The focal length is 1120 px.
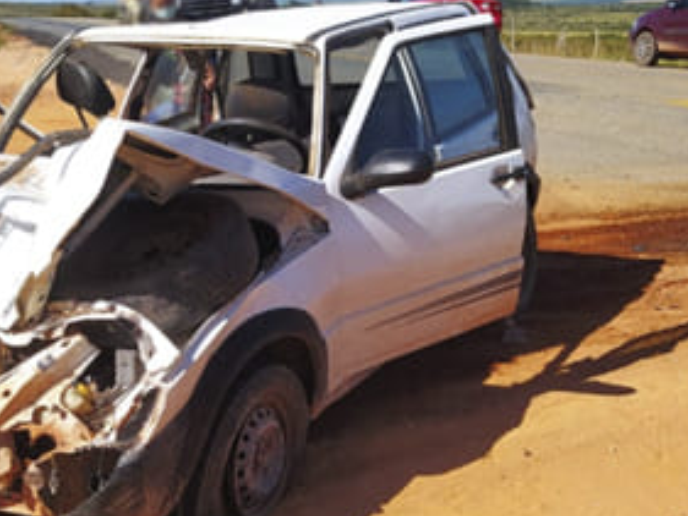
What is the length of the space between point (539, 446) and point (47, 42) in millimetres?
44338

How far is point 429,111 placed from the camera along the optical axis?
546cm

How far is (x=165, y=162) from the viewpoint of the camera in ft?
13.2

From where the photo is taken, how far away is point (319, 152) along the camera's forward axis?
485 centimetres

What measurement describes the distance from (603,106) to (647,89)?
274 centimetres

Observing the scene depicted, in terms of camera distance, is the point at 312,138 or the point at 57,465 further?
the point at 312,138

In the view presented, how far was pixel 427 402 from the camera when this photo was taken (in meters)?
5.64

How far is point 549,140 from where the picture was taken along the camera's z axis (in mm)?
14293

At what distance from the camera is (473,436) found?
17.1ft

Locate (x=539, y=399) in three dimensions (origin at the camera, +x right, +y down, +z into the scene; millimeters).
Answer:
(969, 705, 5605)

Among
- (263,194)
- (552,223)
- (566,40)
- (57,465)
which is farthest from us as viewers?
(566,40)

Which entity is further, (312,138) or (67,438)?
(312,138)

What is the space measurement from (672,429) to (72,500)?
112 inches

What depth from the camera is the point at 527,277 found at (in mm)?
6306

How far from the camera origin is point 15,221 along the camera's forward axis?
13.5 feet

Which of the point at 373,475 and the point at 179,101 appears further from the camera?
the point at 179,101

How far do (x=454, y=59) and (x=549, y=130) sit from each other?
379 inches

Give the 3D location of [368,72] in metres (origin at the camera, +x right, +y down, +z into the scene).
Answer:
(0.11, -0.85, 5.13)

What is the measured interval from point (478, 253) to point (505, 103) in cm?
86

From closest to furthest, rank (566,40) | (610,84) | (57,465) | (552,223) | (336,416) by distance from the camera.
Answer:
(57,465)
(336,416)
(552,223)
(610,84)
(566,40)

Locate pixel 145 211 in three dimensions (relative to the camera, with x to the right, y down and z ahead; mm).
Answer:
(-799, -187, 4482)

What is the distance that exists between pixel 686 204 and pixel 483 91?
5083mm

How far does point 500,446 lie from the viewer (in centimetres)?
509
